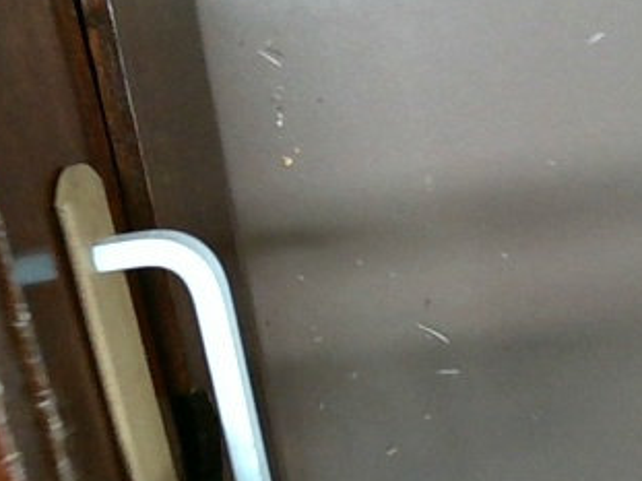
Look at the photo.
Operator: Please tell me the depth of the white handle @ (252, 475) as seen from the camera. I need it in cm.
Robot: 22.8 cm
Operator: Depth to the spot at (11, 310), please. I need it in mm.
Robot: 172 mm
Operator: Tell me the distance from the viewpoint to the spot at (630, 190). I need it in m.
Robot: 0.354 m
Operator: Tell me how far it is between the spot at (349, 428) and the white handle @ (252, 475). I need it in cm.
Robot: 17.1 cm
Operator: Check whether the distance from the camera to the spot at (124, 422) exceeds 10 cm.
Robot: yes
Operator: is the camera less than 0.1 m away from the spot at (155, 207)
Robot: no
